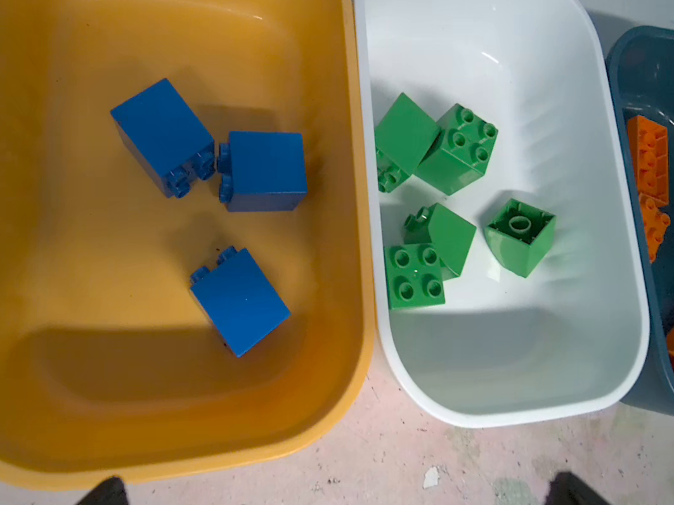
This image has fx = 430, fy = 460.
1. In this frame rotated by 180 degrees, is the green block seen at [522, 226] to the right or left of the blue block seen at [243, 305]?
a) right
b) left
b
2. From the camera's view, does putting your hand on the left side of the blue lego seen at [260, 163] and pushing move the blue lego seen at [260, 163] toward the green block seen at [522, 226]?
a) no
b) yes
b
